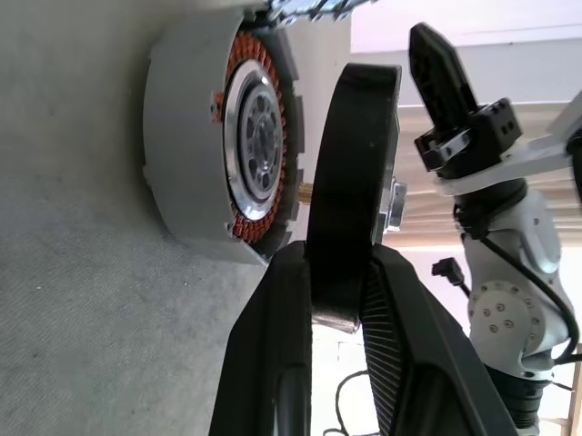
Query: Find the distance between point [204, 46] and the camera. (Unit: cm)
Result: 10.8 cm.
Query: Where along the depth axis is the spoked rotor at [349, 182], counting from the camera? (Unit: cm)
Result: 8.1 cm.
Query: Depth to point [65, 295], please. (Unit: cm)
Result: 9.1 cm.
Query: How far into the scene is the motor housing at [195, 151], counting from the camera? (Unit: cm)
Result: 10.5 cm.
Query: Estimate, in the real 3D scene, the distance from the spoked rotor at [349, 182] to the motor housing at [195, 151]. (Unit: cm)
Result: 4.8 cm.
